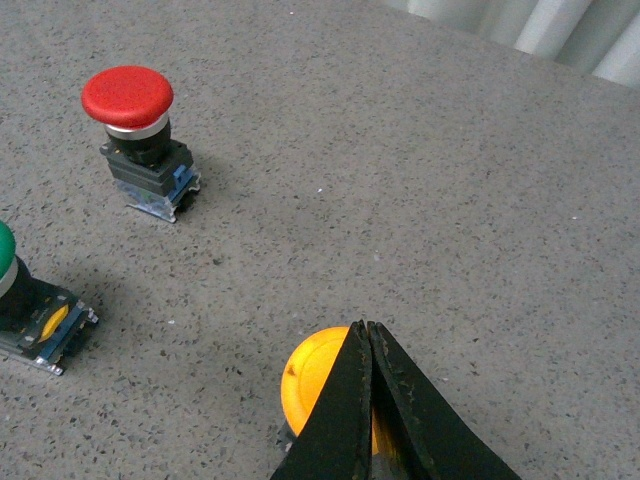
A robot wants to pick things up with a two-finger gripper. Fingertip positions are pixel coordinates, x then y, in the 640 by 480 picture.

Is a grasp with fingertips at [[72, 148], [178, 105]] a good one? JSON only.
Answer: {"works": true}

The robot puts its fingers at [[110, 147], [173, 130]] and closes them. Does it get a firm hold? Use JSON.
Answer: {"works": false, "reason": "too_narrow"}

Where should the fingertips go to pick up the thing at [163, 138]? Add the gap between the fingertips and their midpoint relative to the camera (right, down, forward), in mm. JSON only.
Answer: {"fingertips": [[78, 153], [201, 125]], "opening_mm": 61, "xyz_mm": [-91, -54, 202]}

